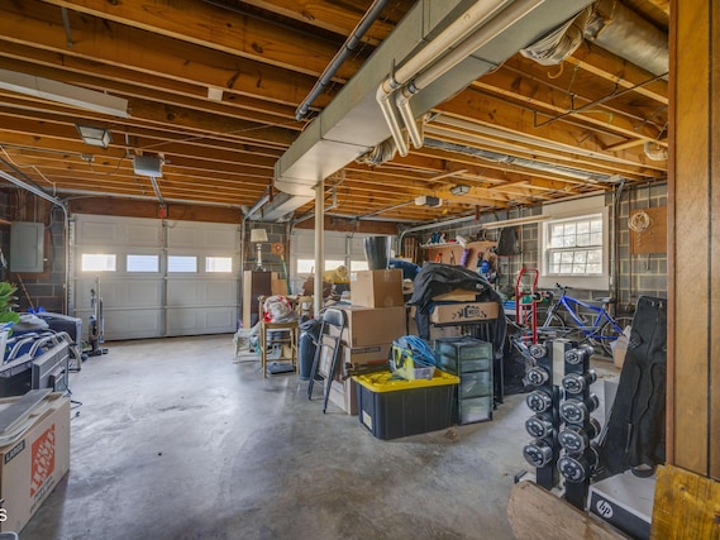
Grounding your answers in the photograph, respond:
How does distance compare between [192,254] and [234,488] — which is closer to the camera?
[234,488]

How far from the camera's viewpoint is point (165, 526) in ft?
5.91

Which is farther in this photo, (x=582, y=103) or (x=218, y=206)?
(x=218, y=206)

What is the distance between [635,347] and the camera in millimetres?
1781

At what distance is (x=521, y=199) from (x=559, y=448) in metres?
5.32

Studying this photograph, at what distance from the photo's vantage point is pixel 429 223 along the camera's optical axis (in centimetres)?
907

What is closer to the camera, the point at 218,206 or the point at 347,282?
the point at 347,282

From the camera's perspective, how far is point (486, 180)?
502cm

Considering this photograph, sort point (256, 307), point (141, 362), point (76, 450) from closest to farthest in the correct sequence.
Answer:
point (76, 450) → point (141, 362) → point (256, 307)

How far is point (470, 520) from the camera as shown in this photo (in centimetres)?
191

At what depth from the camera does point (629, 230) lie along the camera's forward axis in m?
5.39

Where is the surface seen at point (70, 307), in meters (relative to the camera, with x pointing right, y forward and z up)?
(-5.23, 6.20, -0.68)

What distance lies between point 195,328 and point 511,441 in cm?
632

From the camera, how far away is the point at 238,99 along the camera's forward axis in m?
2.76

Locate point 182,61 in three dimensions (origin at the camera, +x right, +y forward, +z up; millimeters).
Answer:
(-1163, 2284, 1367)

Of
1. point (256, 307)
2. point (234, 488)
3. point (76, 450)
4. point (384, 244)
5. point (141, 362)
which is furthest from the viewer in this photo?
point (256, 307)

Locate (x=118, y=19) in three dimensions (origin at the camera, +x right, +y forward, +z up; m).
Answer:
(-1.25, 1.79, 1.29)

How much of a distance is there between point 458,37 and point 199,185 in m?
5.08

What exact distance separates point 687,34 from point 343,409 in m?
3.23

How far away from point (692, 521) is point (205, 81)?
313 centimetres

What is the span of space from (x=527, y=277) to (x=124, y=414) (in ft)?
21.3

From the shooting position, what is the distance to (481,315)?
3393 millimetres

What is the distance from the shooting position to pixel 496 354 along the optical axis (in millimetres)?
3512
